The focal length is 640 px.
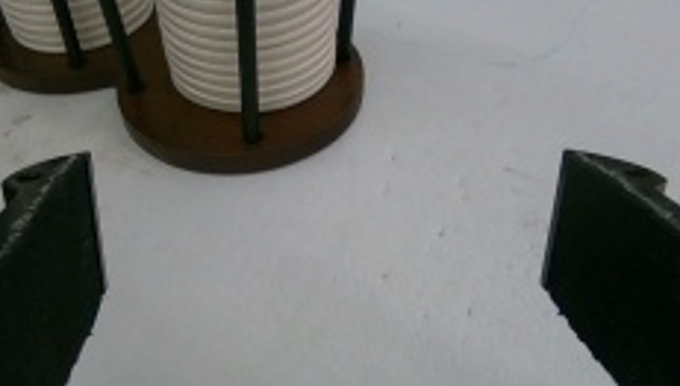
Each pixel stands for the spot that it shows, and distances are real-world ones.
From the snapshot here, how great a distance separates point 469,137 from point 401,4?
0.109 metres

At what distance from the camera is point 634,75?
29.6 centimetres

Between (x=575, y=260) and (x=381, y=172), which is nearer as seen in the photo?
(x=575, y=260)

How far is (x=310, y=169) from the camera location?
0.251 m

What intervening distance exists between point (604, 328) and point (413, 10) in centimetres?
26.3

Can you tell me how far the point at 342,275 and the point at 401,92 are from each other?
0.343 feet

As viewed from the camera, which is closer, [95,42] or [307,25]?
[307,25]

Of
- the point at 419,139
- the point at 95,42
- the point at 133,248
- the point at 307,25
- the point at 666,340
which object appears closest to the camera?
the point at 666,340

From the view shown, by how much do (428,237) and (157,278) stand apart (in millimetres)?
95

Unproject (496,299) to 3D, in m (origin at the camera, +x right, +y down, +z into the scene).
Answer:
(0.049, 0.034, 0.209)

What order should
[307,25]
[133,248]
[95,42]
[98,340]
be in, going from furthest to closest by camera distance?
1. [95,42]
2. [307,25]
3. [133,248]
4. [98,340]

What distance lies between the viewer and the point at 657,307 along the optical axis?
0.087 metres

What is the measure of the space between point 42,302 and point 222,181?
165 millimetres

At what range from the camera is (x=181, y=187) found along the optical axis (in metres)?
0.244

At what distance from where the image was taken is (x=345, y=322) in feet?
0.659

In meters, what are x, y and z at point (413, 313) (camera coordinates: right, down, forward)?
(0.023, 0.038, 0.204)

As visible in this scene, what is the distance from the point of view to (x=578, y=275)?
0.106m

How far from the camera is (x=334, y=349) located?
0.638 feet

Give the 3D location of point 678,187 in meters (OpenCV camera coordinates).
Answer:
(0.122, -0.002, 0.246)

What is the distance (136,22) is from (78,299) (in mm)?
237

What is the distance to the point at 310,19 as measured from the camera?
0.794ft

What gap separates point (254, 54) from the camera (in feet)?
0.716

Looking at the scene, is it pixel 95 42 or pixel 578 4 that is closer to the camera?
pixel 95 42
